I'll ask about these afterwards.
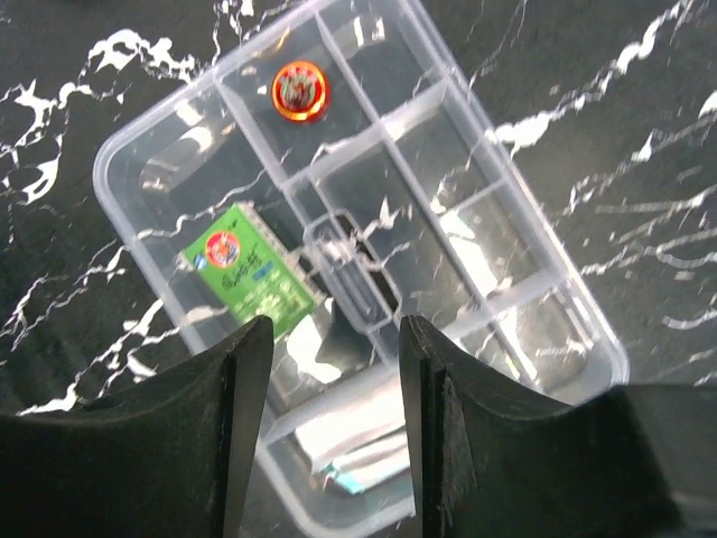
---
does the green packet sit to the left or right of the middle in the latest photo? Left.
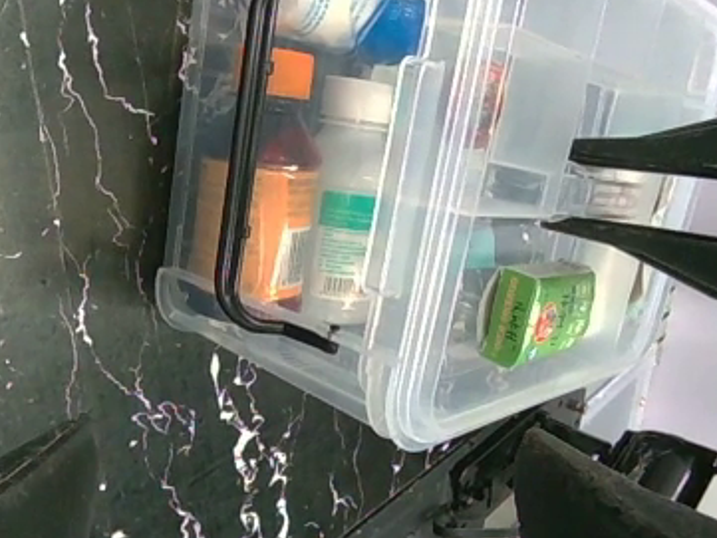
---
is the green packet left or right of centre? Right.
